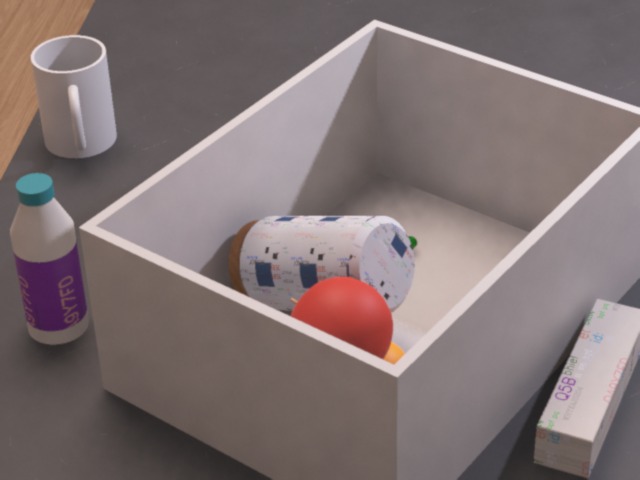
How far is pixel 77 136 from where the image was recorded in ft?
4.904

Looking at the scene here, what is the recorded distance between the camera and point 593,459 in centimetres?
117.5

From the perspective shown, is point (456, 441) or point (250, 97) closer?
point (456, 441)

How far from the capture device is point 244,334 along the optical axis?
110.6 cm

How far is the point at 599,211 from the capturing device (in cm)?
122.8

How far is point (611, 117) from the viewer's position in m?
1.297

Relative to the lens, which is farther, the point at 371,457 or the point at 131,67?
the point at 131,67

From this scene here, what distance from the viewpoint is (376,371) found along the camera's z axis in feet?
3.389

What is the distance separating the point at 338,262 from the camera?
4.009ft

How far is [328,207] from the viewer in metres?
1.456

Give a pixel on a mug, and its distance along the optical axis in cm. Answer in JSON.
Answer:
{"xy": [74, 96], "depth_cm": 148.4}

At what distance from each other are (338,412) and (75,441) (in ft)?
0.841

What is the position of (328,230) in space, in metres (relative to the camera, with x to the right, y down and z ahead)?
(0.007, -0.008, 1.245)

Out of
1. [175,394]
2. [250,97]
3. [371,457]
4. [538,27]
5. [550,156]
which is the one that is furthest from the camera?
[538,27]

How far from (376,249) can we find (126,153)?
16.60 inches

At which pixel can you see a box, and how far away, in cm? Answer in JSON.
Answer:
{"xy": [589, 390], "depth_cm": 119.4}

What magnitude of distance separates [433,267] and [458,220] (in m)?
0.078

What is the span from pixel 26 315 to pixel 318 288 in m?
0.305

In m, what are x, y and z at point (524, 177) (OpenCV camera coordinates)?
(0.190, -0.058, 1.394)
